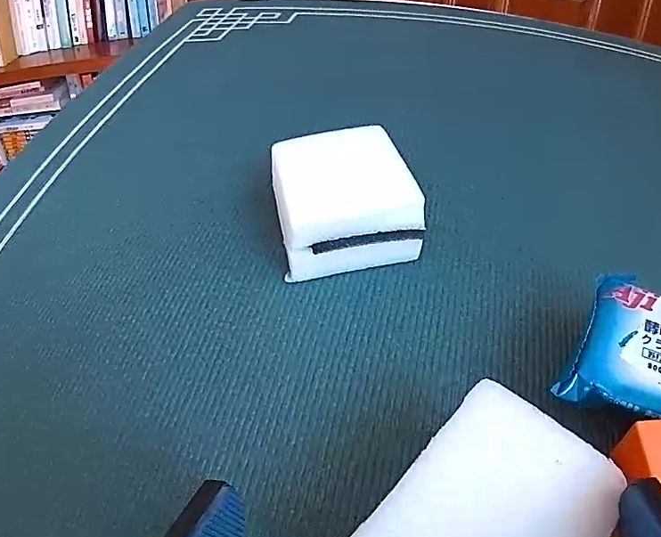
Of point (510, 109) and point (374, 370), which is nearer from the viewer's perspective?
point (374, 370)

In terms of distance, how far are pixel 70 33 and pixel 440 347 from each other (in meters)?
0.979

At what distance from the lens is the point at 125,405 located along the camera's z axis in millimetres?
157

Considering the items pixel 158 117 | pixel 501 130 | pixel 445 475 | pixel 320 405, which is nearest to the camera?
pixel 445 475

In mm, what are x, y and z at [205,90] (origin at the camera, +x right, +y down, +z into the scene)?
(-75, -104, 304)

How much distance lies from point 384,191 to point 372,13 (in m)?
0.271

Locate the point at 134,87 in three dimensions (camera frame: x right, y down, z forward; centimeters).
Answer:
(-12.5, -11.4, 31.6)

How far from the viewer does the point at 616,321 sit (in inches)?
5.64

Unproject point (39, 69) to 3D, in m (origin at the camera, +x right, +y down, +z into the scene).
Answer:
(-0.532, -0.362, 0.843)

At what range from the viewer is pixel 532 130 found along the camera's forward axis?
0.859 ft

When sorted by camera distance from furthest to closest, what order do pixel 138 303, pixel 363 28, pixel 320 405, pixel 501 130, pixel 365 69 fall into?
pixel 363 28 → pixel 365 69 → pixel 501 130 → pixel 138 303 → pixel 320 405

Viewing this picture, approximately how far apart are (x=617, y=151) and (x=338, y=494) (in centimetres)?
22.1

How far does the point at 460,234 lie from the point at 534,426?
104 mm

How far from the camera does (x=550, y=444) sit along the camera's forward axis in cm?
10.8

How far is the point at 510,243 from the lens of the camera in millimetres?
200

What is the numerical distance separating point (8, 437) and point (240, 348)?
0.084 metres

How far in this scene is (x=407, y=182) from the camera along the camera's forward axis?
182 mm

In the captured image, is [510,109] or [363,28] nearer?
[510,109]

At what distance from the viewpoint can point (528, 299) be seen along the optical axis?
0.588 ft

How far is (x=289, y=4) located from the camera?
16.29 inches

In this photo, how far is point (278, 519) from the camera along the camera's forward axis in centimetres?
13.0

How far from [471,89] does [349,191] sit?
0.505 feet

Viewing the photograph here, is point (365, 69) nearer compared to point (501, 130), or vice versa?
point (501, 130)
